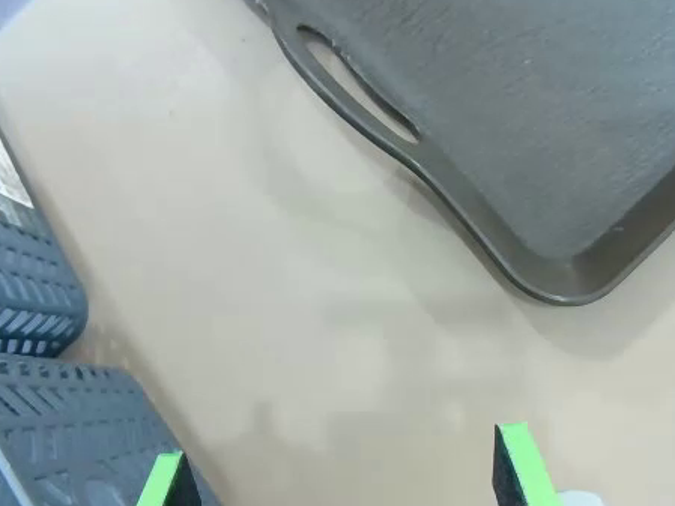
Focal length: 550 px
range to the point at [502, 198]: 10 in
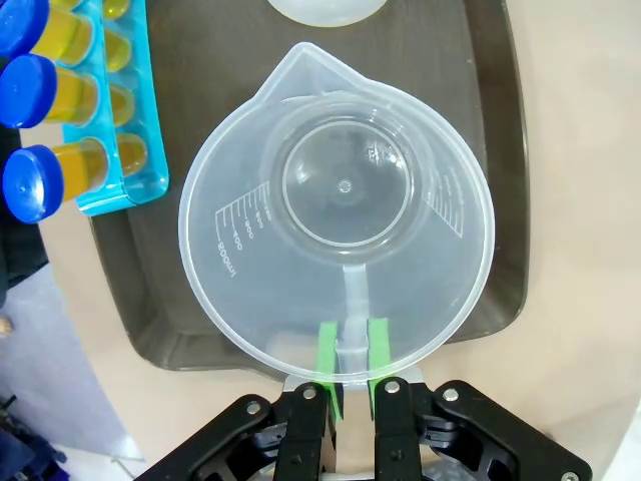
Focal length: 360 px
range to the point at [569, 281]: 10 in
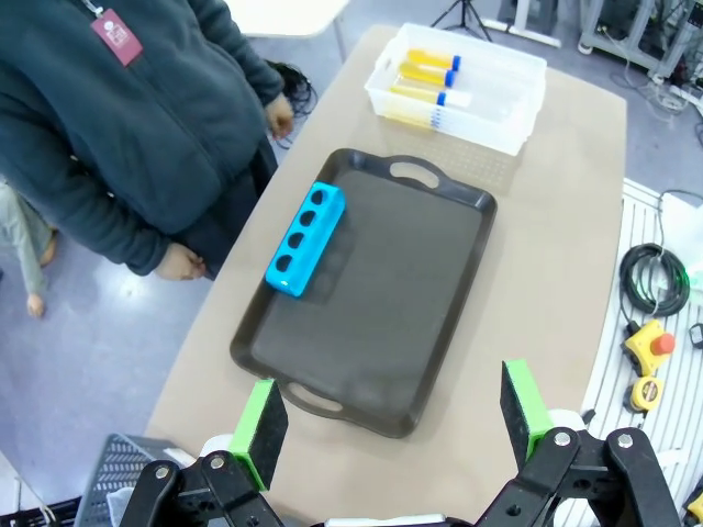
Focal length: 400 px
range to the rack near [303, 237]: 23 in
